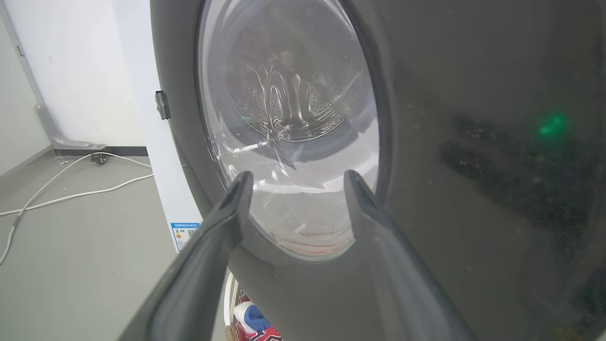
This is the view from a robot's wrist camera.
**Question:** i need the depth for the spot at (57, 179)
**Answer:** I'd say 35.4 inches.

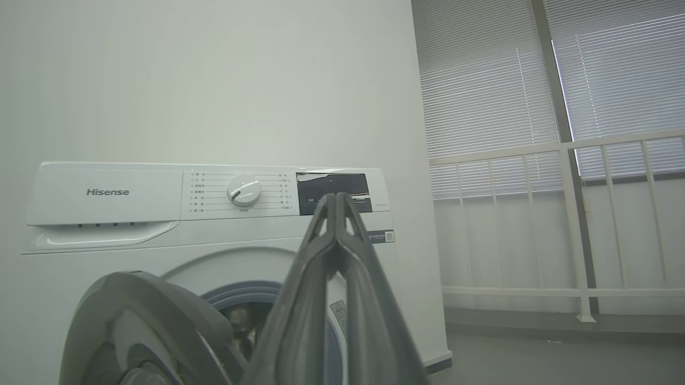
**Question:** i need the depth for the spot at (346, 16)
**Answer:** I'd say 45.4 inches.

